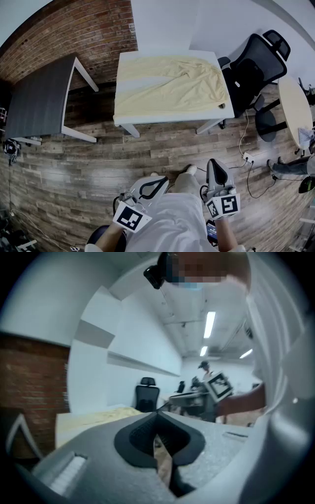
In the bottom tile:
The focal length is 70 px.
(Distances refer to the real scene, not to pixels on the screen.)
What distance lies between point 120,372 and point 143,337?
35.52 inches

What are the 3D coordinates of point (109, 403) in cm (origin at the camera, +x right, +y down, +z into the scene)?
(-73.4, 42.5, 98.9)

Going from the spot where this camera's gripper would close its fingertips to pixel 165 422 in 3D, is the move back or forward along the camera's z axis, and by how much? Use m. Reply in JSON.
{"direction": "back", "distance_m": 0.026}

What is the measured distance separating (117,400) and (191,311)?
292.7 cm

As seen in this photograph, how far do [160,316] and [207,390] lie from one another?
2.766 m

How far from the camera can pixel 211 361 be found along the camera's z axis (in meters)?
3.467

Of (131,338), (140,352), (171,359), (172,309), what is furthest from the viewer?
(171,359)

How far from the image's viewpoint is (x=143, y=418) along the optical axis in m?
0.084

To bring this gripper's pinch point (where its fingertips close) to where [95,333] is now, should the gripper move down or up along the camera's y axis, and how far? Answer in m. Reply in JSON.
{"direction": "up", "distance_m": 0.485}

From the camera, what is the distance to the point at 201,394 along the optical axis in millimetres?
166

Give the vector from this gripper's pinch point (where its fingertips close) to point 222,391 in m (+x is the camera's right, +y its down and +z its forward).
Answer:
(0.142, -0.017, 0.028)

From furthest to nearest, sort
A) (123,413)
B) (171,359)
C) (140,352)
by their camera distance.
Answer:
(171,359), (140,352), (123,413)

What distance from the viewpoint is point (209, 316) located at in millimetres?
1462

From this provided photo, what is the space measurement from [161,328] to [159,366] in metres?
1.362

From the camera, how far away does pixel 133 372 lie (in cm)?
144.3

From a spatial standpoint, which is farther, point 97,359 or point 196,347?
point 196,347

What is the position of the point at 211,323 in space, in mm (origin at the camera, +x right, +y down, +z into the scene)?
(1614, -1576, 1649)

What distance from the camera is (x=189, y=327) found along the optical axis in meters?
2.315

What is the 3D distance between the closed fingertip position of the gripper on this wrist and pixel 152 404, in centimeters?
143.3

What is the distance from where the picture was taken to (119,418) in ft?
1.853

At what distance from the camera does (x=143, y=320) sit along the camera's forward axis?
146.0 cm

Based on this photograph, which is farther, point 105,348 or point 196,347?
point 196,347

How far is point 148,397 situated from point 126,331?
1.295 m

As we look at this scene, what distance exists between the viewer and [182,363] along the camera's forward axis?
4.360 m

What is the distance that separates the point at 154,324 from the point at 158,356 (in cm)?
93.9

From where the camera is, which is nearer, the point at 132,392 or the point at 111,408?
the point at 111,408

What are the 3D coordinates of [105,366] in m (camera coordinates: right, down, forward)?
(-0.627, -0.113, 0.793)
